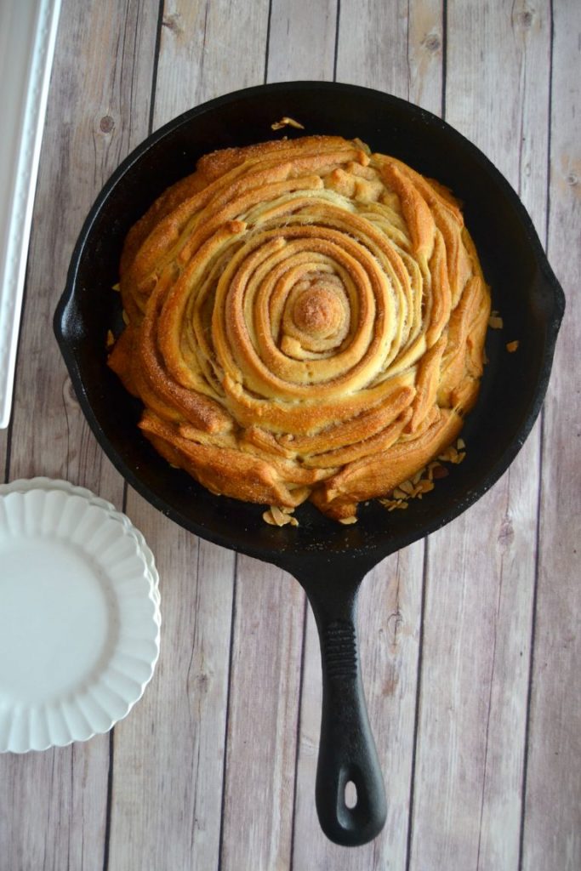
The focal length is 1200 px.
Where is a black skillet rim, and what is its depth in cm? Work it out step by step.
Position in the image: (283, 544)
Edge pixels: (147, 137), (454, 516)
Size in the image = sqrt((454 - 147)^2 + (516 - 137)^2) = 488 px
Actual size ≈ 26.4 cm
Depth = focal length * actual size / size in the image = 1200 * 26.4 / 488 = 64.9 cm
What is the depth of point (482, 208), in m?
0.697
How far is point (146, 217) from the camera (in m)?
0.690
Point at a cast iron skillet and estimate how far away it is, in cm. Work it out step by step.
Position in the image: (321, 537)
Edge pixels: (299, 82), (357, 839)
Size in the image = sqrt((357 - 299)^2 + (839 - 82)^2) = 759 px
Actual size ≈ 42.9 cm
Depth = focal length * actual size / size in the image = 1200 * 42.9 / 759 = 67.8 cm
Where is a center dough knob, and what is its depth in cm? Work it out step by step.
Position in the image: (318, 312)
Edge pixels: (314, 337), (322, 285)
Size in the image = sqrt((322 - 314)^2 + (337 - 285)^2) = 53 px
Actual size ≈ 2.8 cm
Depth = focal length * actual size / size in the image = 1200 * 2.8 / 53 = 63.4 cm
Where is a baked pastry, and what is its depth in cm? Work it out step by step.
Position in the image: (302, 321)
Edge pixels: (289, 507), (316, 136)
Size in the image = sqrt((316 - 289)^2 + (507 - 136)^2) = 372 px
Actual size ≈ 20.2 cm
Depth = focal length * actual size / size in the image = 1200 * 20.2 / 372 = 65.2 cm
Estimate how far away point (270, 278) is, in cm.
64.1
